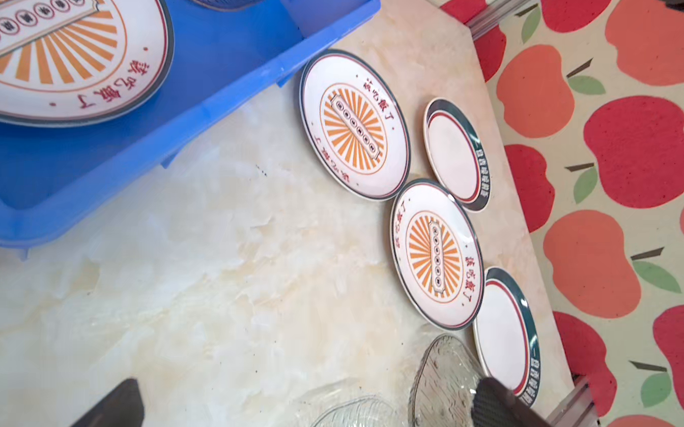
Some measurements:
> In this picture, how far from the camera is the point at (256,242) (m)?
0.296
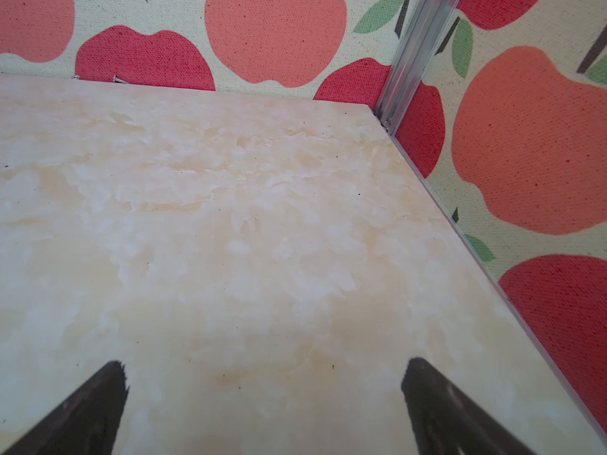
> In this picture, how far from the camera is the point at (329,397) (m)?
0.168
